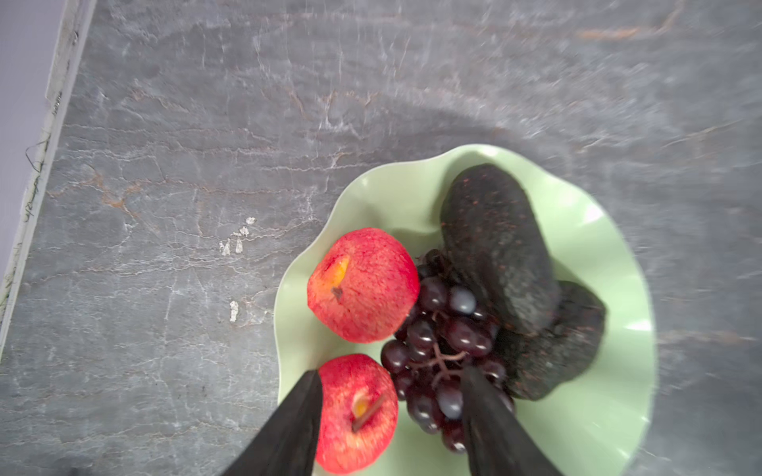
<question>Going to the black avocado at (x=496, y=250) after the red apple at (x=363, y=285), would the gripper head right or left?</question>
<answer>right</answer>
<question>Someone told to hand over the left one of the black avocado and the red apple, as seen in this photo, gives the black avocado. Was that wrong?</question>
<answer>yes</answer>
<question>If I pad the canvas so the fruit bowl at (x=585, y=425) ends up centred, which side needs the extra padding, left or right?</question>
<answer>right</answer>
